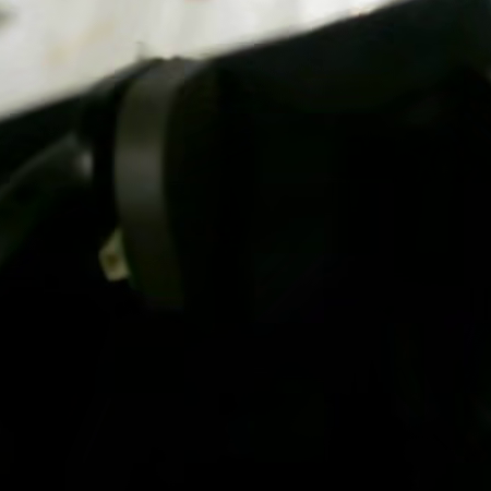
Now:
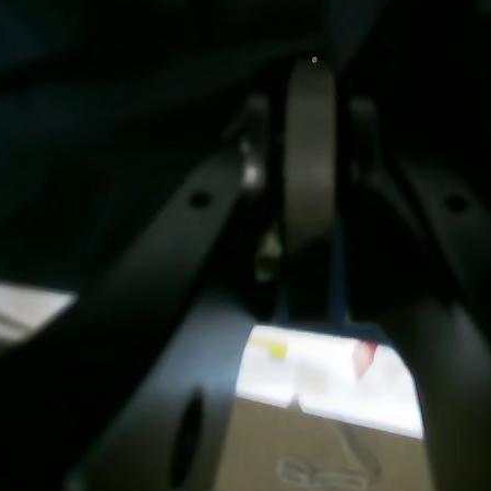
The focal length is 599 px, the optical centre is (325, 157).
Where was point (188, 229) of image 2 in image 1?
on the gripper
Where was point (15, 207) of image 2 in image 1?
out of view
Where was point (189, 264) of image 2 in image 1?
on the gripper
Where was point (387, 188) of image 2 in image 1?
on the gripper
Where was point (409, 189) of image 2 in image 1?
on the gripper
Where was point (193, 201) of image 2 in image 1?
on the gripper
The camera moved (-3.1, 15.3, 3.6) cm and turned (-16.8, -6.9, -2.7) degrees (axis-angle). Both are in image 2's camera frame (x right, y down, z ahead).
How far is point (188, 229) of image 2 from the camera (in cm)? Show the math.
In image 1: it moves with the camera, so can't triangulate
Depth ≈ 7.8 cm
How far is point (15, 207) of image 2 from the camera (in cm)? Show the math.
In image 1: out of view, so can't triangulate
Depth ≈ 18.8 cm
